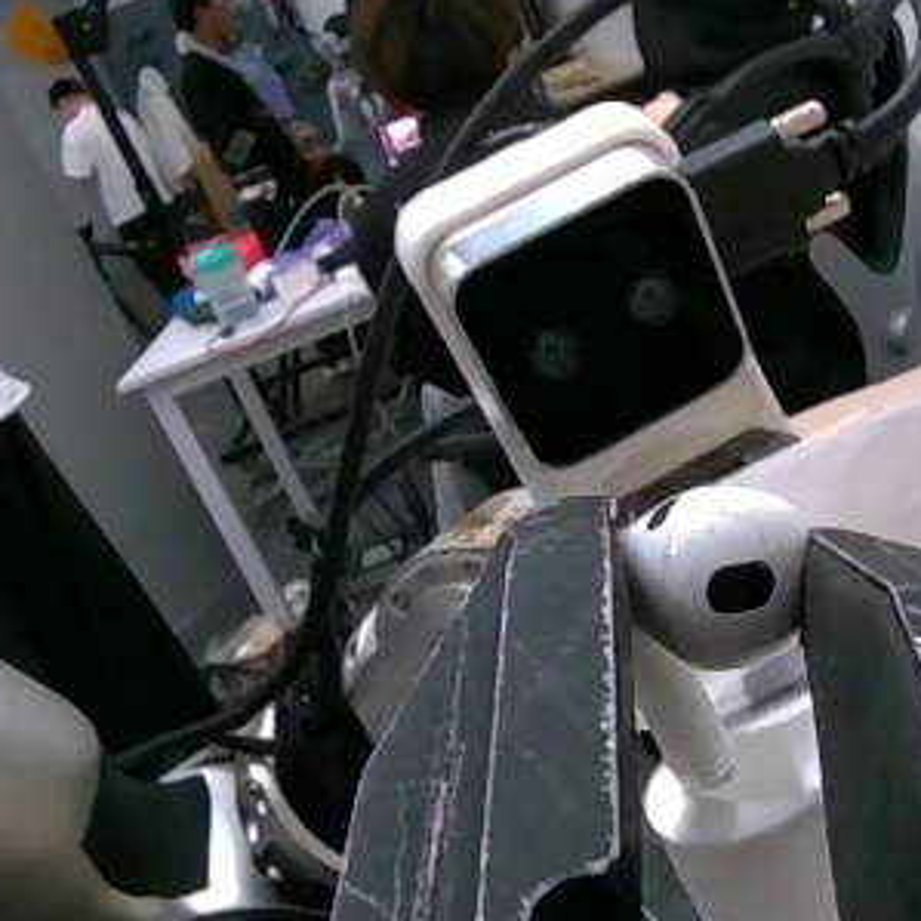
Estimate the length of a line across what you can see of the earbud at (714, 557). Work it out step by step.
Actual size ≈ 1.5 cm
Endpoints: (714, 488), (714, 666)
Size in the image = 666 − 488 = 178 px
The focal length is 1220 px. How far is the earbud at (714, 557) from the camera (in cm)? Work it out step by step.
Distance = focal length × actual size ÷ size in the image = 1220 × 1.5 ÷ 178 = 10.3 cm
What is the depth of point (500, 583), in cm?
8.1
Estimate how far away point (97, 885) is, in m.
0.319
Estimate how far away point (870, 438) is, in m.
0.172
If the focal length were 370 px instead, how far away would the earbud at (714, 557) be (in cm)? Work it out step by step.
Distance = focal length × actual size ÷ size in the image = 370 × 1.5 ÷ 178 = 3.1 cm
